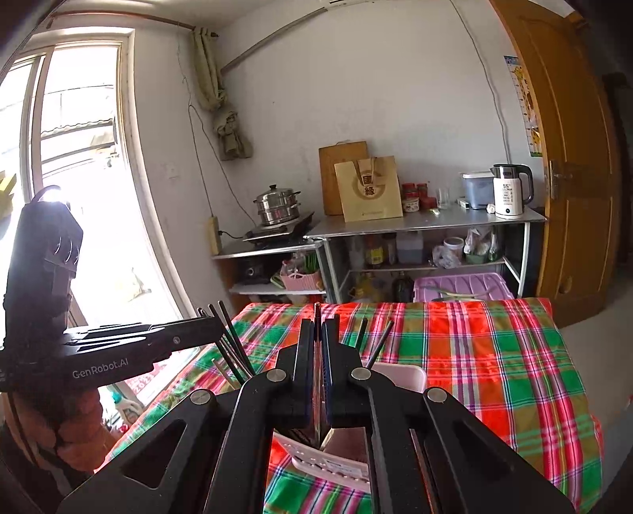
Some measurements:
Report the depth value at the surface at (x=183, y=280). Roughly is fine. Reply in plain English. The surface at (x=183, y=280) has a depth from the camera of 125 centimetres.
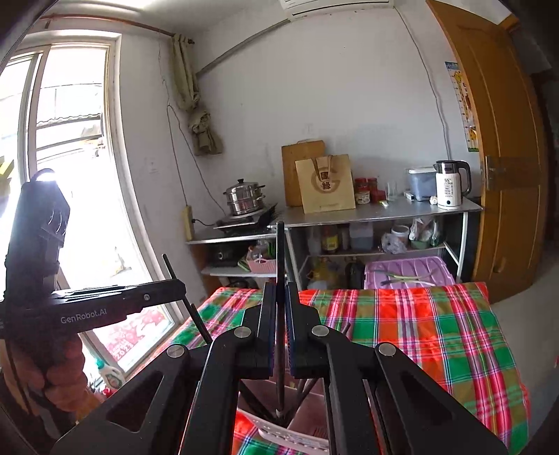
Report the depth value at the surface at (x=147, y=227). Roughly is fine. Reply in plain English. The surface at (x=147, y=227) has a depth from the camera of 115 centimetres.
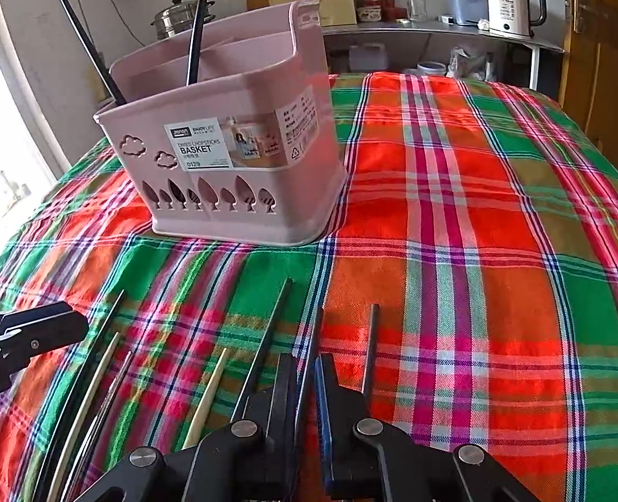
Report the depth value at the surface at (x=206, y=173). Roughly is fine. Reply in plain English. The surface at (x=206, y=173) has a depth from the camera of 19 centimetres.
